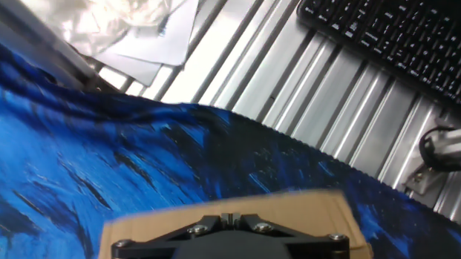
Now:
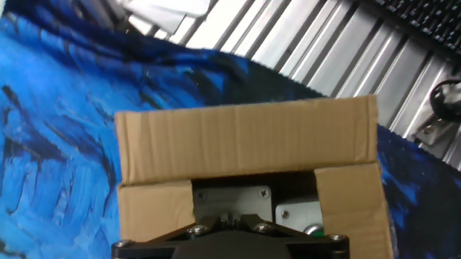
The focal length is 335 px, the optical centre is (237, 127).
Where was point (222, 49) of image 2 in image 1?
[201, 100]
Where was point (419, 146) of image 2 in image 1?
[410, 196]
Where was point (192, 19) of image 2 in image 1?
[169, 69]
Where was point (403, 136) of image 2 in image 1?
[393, 186]
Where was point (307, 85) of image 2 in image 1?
[292, 135]
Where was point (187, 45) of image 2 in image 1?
[163, 99]
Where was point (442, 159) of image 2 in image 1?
[434, 209]
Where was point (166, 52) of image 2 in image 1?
[141, 107]
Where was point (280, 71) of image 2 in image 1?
[264, 121]
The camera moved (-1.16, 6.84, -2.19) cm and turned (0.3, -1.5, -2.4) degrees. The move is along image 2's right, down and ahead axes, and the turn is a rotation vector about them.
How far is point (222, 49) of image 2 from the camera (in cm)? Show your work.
In image 1: (201, 100)
Lens distortion: small
Corrected for the turn = (201, 100) rotated by (-0.3, 1.5, 2.4) degrees = (211, 101)
Disparity in y = 101 - 49 = 52 px
Pixels from centre = 101 - 127 = -26 px
Depth = (focal length * move down - pixels from centre * move ahead) / disparity = (335 * 6.84 - (-26) * (-2.19)) / 52 = (2291.4 - 56.94) / 52 = 2234.46 / 52 = 43.0 cm
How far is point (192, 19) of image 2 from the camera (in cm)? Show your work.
In image 1: (169, 69)
Lens distortion: small
Corrected for the turn = (169, 69) rotated by (-0.3, 1.5, 2.4) degrees = (181, 68)
Disparity in y = 68 - 19 = 49 px
Pixels from centre = 68 - 127 = -59 px
Depth = (focal length * move down - pixels from centre * move ahead) / disparity = (335 * 6.84 - (-59) * (-2.19)) / 49 = (2291.4 - 129.21) / 49 = 2162.19 / 49 = 44.1 cm
